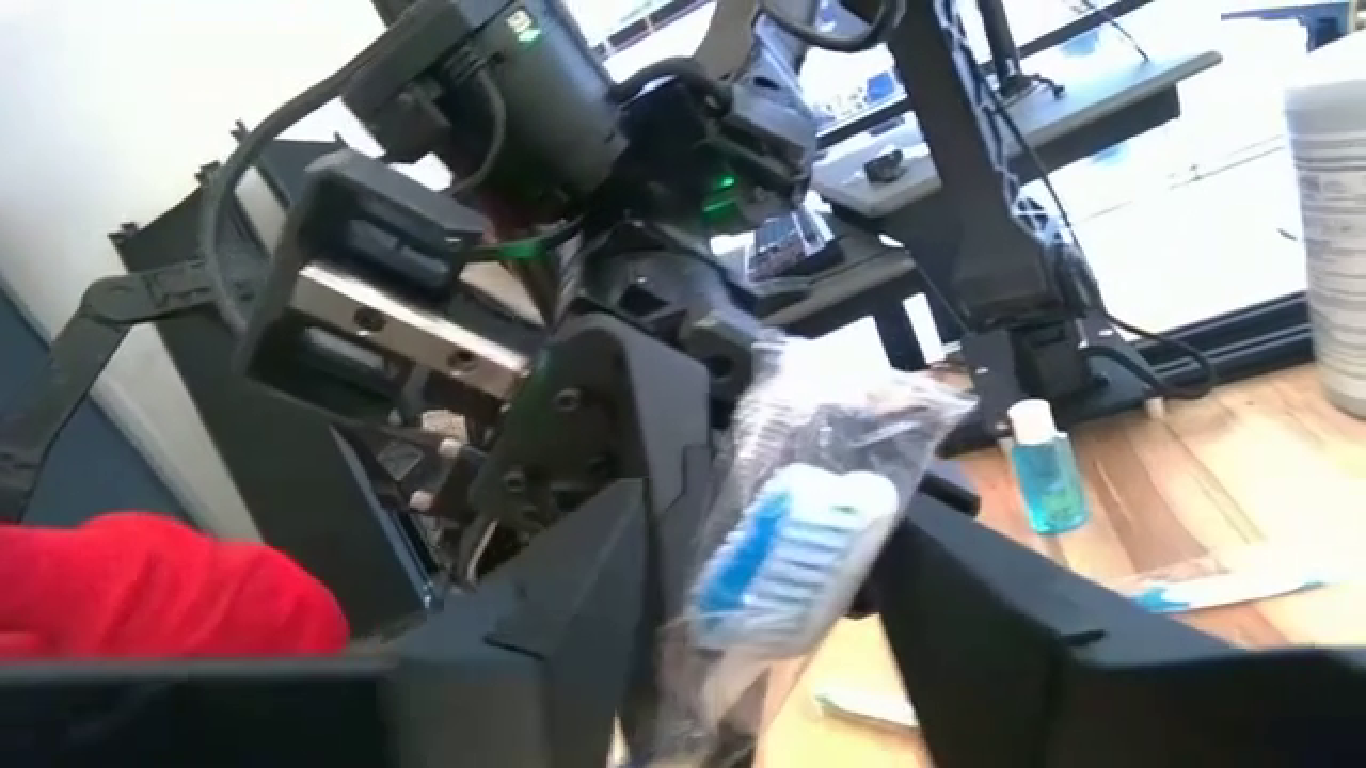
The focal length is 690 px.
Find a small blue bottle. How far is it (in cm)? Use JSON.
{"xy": [1040, 451], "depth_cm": 43.1}
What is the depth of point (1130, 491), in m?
0.455
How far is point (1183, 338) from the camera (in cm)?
55.5
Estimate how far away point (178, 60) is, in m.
2.389
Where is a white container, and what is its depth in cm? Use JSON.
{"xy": [1326, 94], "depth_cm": 35.9}
